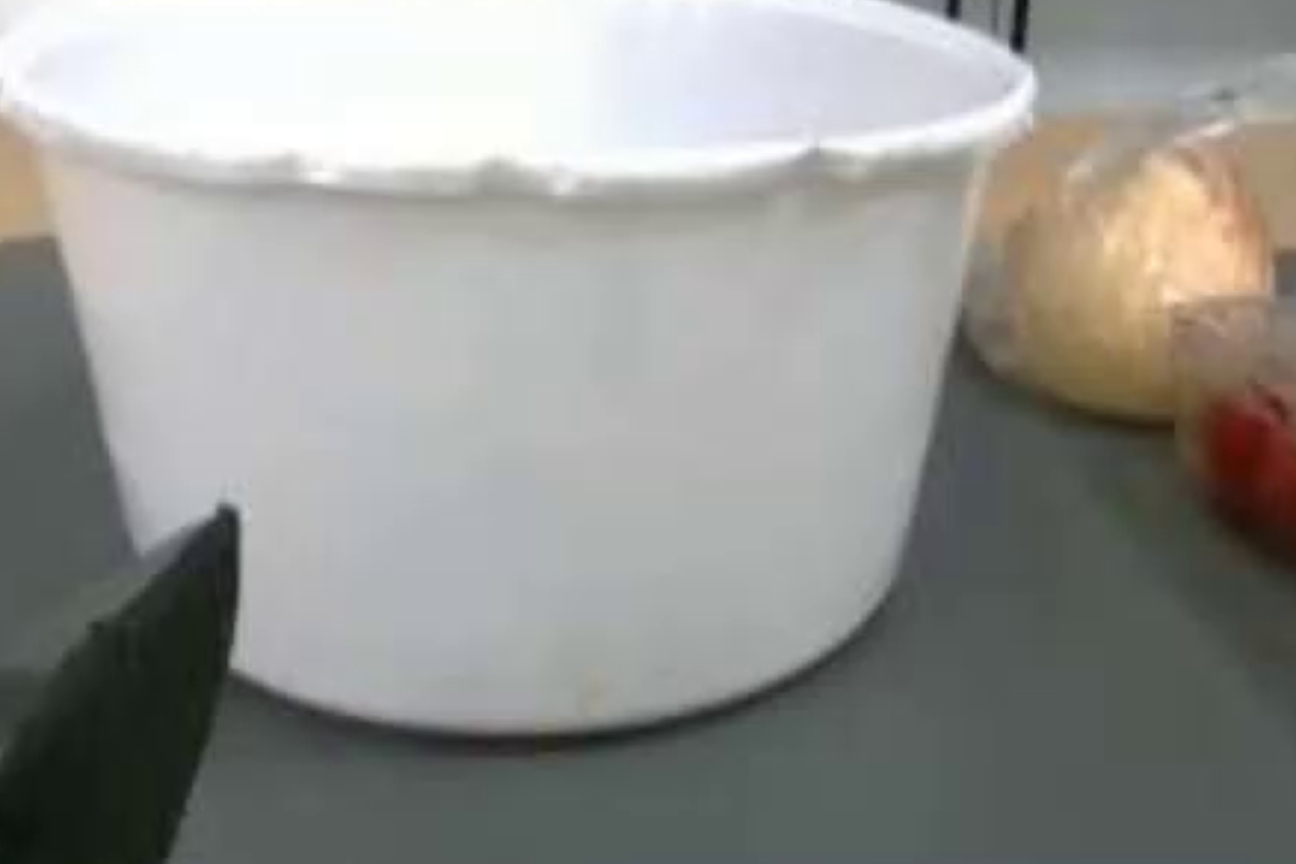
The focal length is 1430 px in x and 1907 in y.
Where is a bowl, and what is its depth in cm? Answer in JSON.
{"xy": [534, 332], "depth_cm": 25.6}
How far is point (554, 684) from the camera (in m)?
0.287
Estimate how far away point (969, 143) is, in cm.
27.8
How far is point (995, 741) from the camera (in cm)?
30.5
